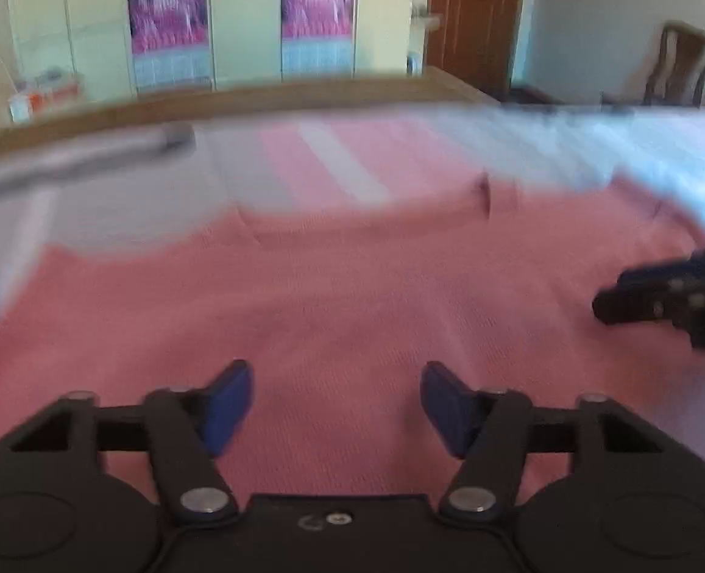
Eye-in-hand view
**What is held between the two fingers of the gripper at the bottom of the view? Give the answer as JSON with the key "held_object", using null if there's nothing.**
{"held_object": null}

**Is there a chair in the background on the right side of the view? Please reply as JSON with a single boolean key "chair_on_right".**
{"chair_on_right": true}

**Report the depth value at pixel (373, 369).**
From the lens, pixel (373, 369) is about 17.5 cm away.

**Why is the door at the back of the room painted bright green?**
It isn't green; it's brown.

**390 cm: is the wooden chair at pixel (680, 62) farther than that from the camera?**
No.

**Judging from the image, how far is pixel (359, 440) from the wooden chair at pixel (680, 62)?**
Measured in 3D, the distance from pixel (359, 440) to the wooden chair at pixel (680, 62) is 291.9 cm.

